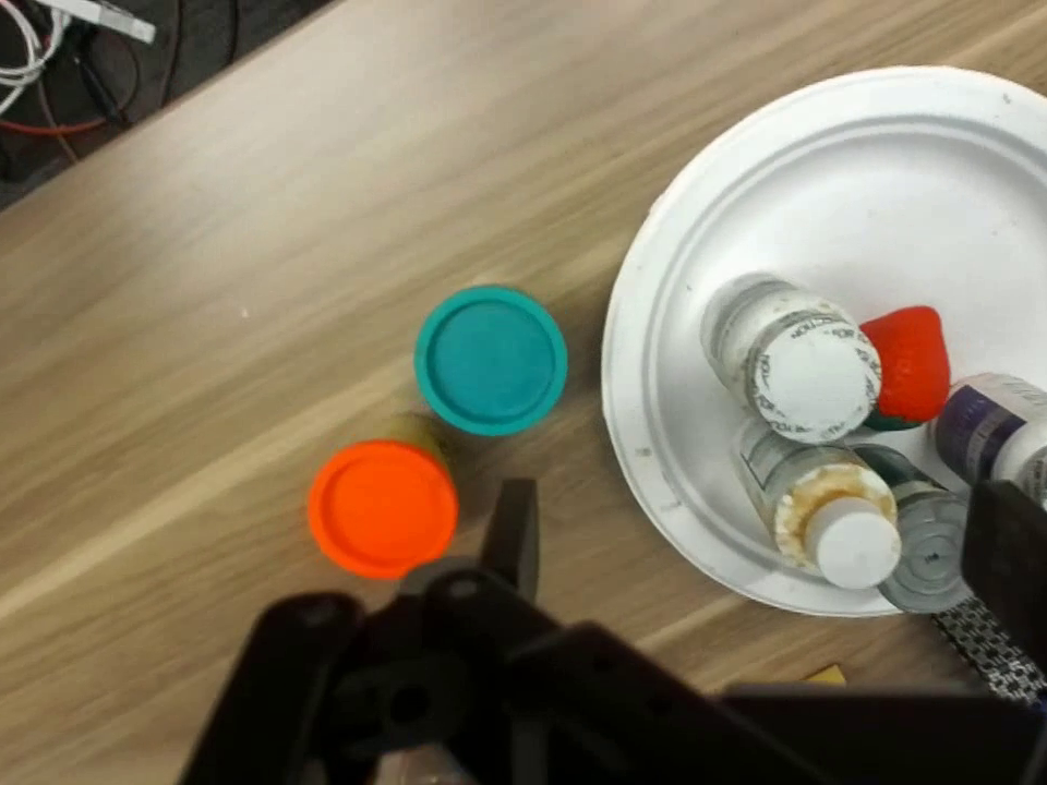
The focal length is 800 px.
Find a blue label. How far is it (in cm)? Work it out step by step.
Pixel: (975, 426)
Edges: (950, 467), (993, 401)
Size in the image = sqrt((993 - 950)**2 + (467 - 401)**2) = 79 px
Real size ~ 3.0 cm
Distance = focal length * real size / size in the image = 800 * 3.0 / 79 = 30.4 cm
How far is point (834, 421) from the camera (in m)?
0.25
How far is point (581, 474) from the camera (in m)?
0.34
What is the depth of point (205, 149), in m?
0.29
